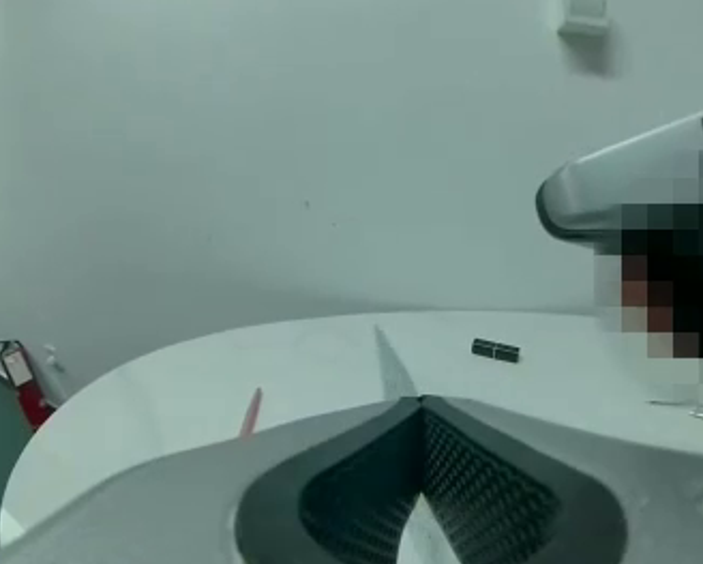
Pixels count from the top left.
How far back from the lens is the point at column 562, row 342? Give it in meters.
0.48 m

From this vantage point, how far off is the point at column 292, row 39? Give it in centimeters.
53 cm

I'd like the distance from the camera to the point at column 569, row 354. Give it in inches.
17 in

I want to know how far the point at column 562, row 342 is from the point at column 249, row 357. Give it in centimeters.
53 cm

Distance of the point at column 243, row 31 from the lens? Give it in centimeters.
55 cm

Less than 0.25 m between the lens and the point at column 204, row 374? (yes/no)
No

